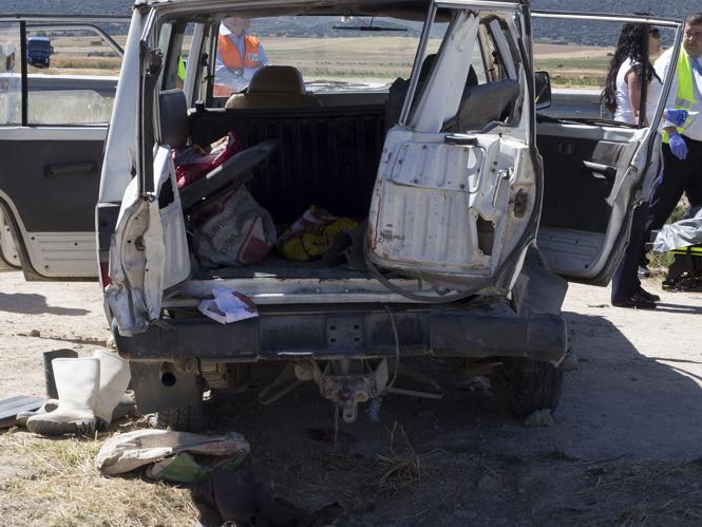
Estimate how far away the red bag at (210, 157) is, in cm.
593.0
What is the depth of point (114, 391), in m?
5.781
